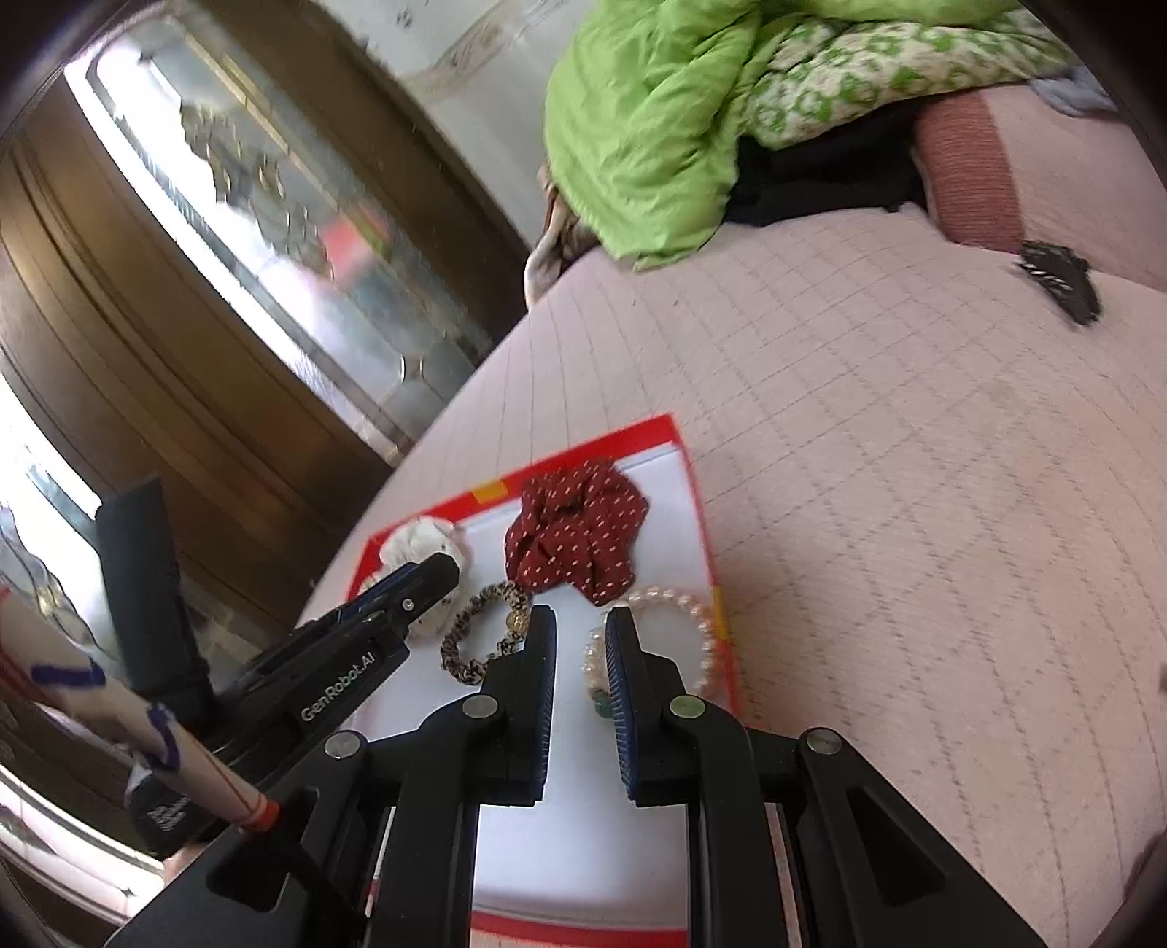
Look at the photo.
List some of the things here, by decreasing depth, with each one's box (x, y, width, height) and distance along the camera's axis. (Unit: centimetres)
1. dark red polka-dot scrunchie: [505, 460, 143, 145]; 23.2 cm
2. leopard print hair tie: [440, 582, 91, 103]; 23.0 cm
3. pearl bracelet: [582, 586, 136, 132]; 19.9 cm
4. white tray with red rim: [349, 416, 388, 532]; 14.3 cm

